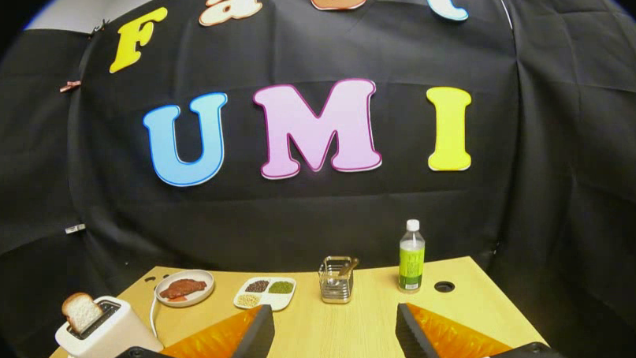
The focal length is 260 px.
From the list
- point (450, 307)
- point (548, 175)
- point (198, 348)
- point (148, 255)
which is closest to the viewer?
point (198, 348)

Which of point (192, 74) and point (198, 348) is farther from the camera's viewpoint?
point (192, 74)

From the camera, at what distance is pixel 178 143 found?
0.786 metres

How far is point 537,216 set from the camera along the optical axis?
2.166 feet

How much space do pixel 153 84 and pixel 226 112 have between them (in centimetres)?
37.3

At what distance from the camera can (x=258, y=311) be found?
0.408 feet

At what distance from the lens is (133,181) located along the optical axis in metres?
0.821

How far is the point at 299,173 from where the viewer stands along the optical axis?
2.554 ft

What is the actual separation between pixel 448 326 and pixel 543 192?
0.908 metres

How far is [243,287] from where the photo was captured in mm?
665

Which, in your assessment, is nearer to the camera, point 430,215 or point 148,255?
point 430,215

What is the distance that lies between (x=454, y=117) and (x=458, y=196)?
30.7 cm

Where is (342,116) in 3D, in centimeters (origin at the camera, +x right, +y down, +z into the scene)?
(7.0, -21.5, 74.7)

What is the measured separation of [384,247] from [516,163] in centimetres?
62.2

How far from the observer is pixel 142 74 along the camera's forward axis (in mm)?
762

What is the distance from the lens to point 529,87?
0.675 metres

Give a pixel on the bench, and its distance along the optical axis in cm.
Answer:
[324,343], 42.2 cm

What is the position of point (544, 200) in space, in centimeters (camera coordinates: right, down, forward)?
(78.2, 6.1, 64.1)
